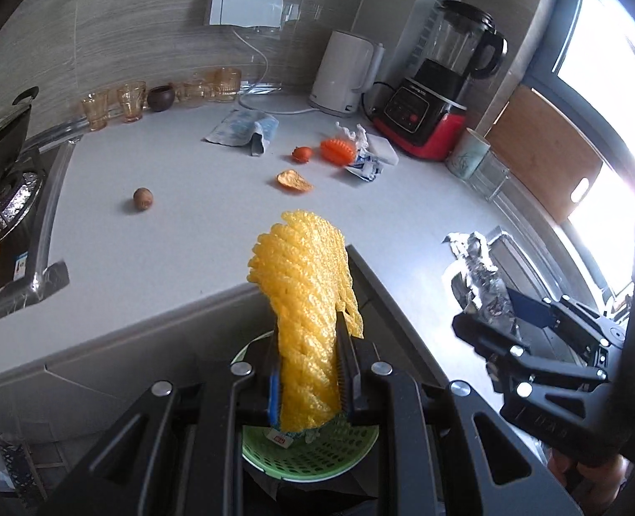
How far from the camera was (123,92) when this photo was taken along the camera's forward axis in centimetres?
36.6

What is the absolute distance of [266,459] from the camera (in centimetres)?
32.8

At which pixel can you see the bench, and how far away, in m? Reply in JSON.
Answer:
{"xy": [168, 239], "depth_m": 0.283}

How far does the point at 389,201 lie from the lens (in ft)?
1.481

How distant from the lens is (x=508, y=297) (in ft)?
0.491

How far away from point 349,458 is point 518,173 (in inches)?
35.91

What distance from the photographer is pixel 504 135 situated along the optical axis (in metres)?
0.615

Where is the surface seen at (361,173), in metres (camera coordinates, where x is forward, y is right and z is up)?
(0.444, 0.079, 0.153)

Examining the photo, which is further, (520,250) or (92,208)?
(520,250)

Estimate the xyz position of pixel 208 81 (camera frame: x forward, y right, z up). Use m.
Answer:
(0.495, -0.272, 0.447)

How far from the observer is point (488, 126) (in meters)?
0.624

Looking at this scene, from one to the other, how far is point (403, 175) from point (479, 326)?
0.477m

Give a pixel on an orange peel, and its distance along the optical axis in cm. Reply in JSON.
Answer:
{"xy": [294, 180], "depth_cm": 39.8}

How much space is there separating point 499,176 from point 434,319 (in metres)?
0.515

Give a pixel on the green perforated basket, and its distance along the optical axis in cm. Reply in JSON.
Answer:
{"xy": [314, 456], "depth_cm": 39.6}

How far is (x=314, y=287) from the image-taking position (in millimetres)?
105

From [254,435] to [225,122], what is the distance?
708 millimetres

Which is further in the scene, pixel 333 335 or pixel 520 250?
pixel 520 250

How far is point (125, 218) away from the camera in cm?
28.0

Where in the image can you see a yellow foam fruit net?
(304, 297)

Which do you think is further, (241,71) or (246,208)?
(241,71)

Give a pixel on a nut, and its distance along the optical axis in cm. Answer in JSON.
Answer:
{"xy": [143, 199], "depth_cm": 28.3}
